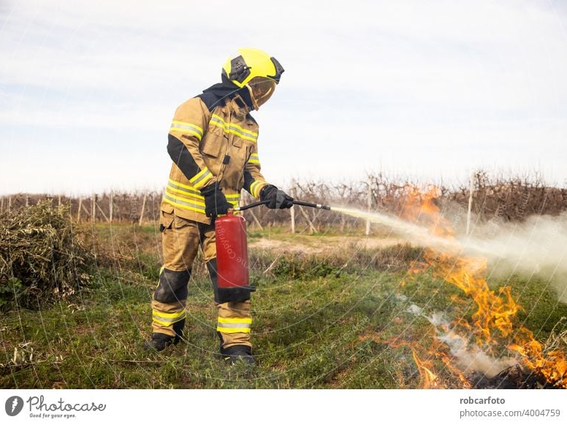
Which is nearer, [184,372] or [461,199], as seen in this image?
[184,372]

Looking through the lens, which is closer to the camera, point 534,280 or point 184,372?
point 184,372

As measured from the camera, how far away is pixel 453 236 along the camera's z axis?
7015 mm

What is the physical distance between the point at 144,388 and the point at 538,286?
167 inches

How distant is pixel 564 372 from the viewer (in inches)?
167

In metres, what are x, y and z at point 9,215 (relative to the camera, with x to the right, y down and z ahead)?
(-3.04, 0.03, 5.91)

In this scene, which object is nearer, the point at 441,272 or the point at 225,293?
the point at 225,293

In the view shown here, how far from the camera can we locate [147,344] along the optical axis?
14.8 feet

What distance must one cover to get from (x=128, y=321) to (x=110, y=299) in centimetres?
74

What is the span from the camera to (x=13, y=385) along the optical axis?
13.0 feet

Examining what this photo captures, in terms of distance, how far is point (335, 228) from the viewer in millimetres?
7907

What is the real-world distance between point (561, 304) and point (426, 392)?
2170mm

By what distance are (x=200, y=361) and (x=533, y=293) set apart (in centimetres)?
364

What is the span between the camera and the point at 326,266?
7055mm

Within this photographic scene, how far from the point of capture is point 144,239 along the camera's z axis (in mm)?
7091

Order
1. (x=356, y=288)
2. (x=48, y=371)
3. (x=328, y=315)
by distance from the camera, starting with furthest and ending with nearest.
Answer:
(x=356, y=288), (x=328, y=315), (x=48, y=371)

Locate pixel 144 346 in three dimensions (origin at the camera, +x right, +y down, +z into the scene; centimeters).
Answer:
(-117, 113, 450)

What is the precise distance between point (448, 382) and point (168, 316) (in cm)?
237

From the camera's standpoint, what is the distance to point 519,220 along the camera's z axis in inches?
259

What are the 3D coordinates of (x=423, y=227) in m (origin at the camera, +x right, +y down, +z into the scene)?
(1.89, 0.20, 7.22)

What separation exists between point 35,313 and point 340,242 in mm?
4049

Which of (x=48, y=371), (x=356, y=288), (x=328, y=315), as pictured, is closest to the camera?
(x=48, y=371)

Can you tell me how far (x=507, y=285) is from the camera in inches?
235
